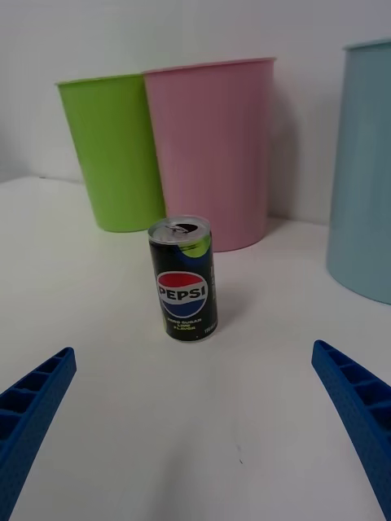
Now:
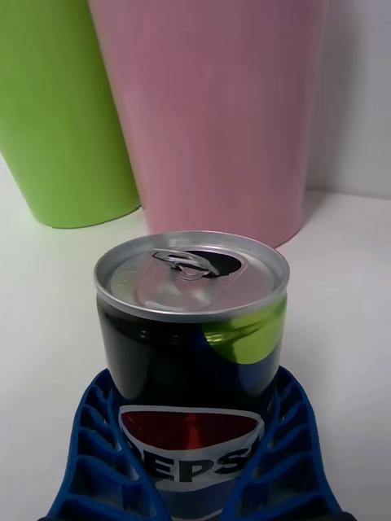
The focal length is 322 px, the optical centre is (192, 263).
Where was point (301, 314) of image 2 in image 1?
[248, 277]
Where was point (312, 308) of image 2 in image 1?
[255, 274]
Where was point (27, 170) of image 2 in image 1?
[99, 195]
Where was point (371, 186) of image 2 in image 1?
[312, 216]
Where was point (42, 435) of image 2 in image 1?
[109, 317]
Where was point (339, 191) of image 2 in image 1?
[292, 219]
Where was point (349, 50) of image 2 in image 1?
[291, 137]
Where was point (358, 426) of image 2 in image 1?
[261, 317]
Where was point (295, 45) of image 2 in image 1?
[247, 140]
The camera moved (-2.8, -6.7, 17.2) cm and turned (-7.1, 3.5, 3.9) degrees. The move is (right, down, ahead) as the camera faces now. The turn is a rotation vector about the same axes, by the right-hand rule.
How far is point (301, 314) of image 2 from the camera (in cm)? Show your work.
Match in image 1: (248, 277)
Lens distortion: small
Without the rotation = (248, 277) rotated by (7.1, -3.5, -3.9) degrees = (228, 234)
Parallax in y = 234 - 314 = -80 px
Pixels from centre = 234 - 263 = -29 px
Depth = (focal length * move down - pixels from centre * move ahead) / parallax = (322 * (-6.7) - (-29) * 17.2) / (-80) = (-2157.4 - (-498.8)) / (-80) = -1658.6 / (-80) = 20.7 cm
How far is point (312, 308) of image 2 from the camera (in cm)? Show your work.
Match in image 1: (255, 274)
Lens distortion: small
Without the rotation = (255, 274) rotated by (7.1, -3.5, -3.9) degrees = (234, 230)
Parallax in x = 234 - 312 = -78 px
Pixels from centre = 234 - 192 = 42 px
Depth = (focal length * move right - pixels from centre * move ahead) / parallax = (322 * (-2.8) - 42 * 17.2) / (-78) = (-901.6 - 722.4) / (-78) = -1624 / (-78) = 20.8 cm
